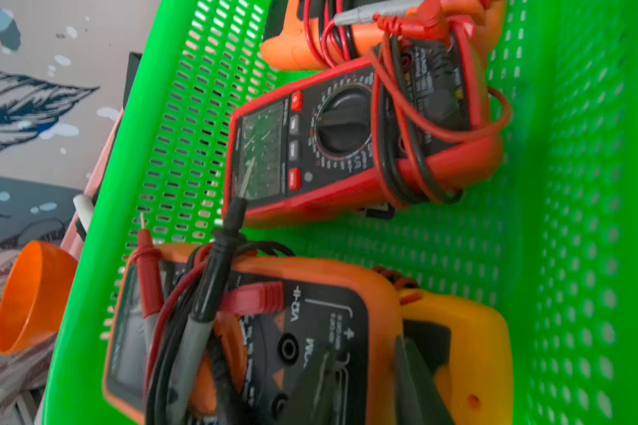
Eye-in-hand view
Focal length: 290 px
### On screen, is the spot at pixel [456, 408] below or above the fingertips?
below

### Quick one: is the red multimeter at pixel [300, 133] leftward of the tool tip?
yes

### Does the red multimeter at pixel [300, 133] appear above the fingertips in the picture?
yes

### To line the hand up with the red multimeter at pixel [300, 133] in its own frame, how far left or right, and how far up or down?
left by 36 mm; up by 39 mm

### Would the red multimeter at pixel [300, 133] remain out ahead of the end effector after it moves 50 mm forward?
yes

